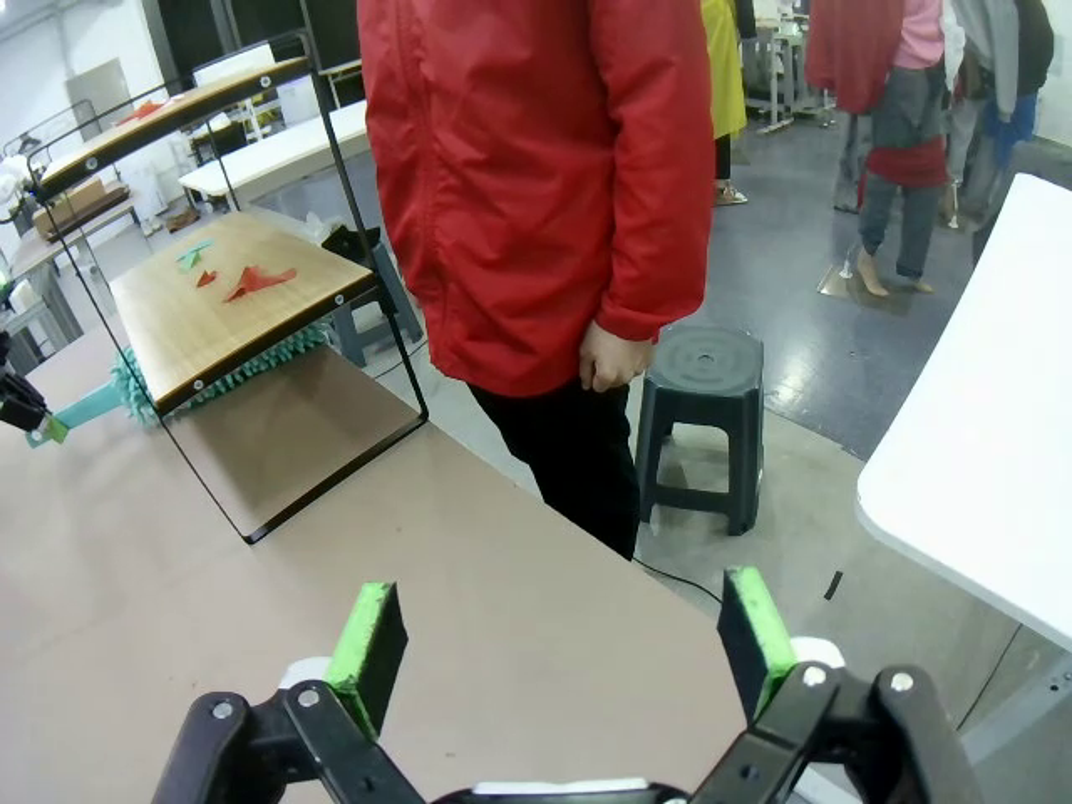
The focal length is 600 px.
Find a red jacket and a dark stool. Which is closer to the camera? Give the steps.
Red jacket: at (541, 129), depth: about 49.1 cm
Dark stool: at (706, 377), depth: about 127.2 cm
Depths: 49.1 < 127.2
Answer: red jacket
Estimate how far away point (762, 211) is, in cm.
286.7
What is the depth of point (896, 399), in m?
1.696
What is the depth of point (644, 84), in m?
0.443
